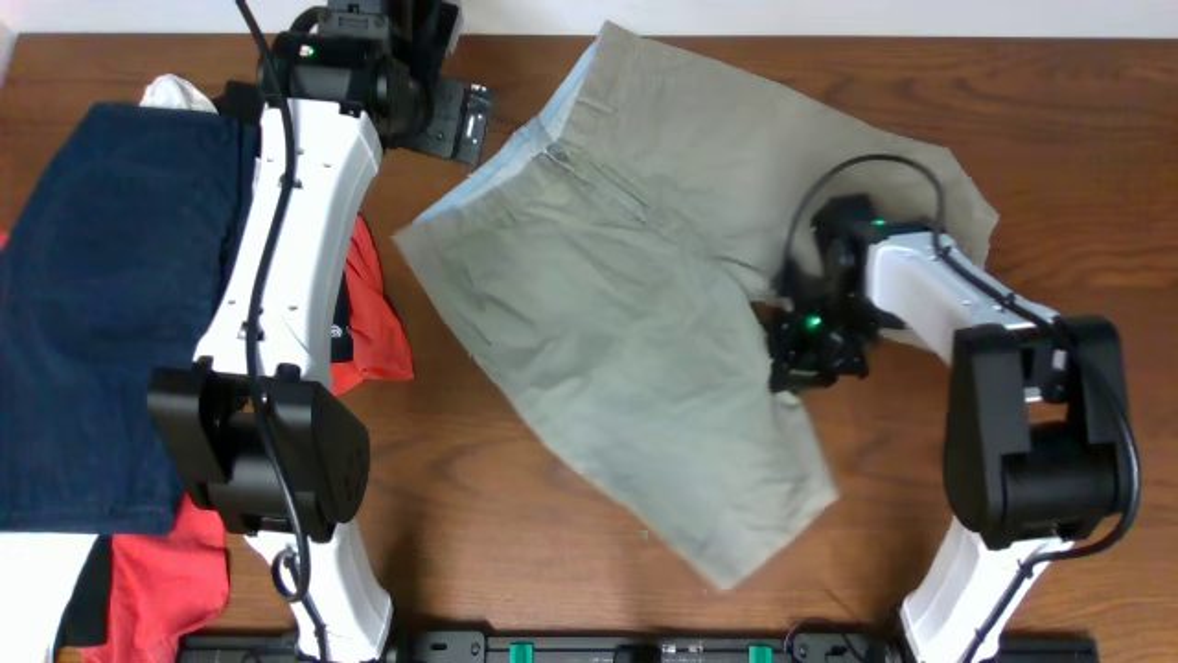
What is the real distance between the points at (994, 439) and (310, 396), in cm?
38.9
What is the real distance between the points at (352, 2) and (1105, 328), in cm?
52.6
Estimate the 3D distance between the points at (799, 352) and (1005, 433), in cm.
34.6
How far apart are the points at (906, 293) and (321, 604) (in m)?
0.48
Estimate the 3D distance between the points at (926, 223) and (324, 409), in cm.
50.5
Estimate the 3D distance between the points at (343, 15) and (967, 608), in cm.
60.4
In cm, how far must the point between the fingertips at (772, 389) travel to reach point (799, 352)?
10.3
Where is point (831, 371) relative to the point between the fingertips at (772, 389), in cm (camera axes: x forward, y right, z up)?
-9.2, 3.8, 2.5
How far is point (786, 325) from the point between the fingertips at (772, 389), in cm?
10.6
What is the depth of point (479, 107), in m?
0.73
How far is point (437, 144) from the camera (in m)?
0.71
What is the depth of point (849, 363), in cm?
84.9
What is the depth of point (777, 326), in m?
0.84
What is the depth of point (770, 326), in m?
0.85
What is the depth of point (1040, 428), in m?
0.52
